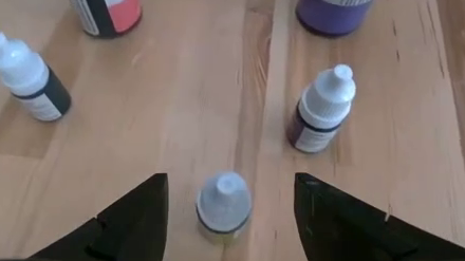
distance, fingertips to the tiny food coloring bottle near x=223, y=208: 0.011 m
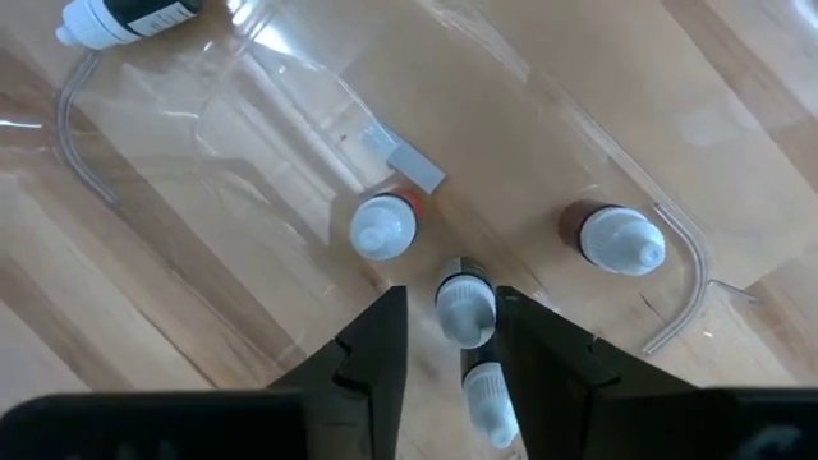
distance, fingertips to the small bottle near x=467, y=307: 0.004 m
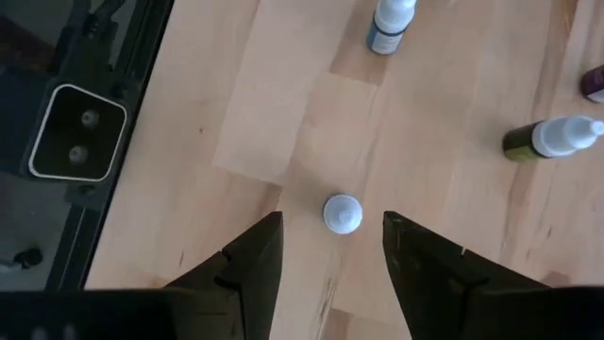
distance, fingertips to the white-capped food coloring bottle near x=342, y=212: 0.022 m
